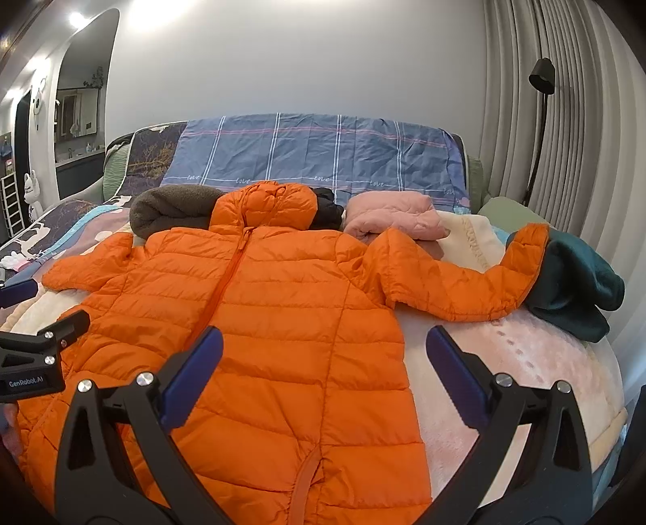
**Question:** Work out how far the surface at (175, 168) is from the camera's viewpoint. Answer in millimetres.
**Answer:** 1011 mm

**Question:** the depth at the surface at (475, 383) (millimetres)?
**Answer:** 65 mm

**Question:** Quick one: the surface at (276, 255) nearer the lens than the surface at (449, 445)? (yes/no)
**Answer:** No

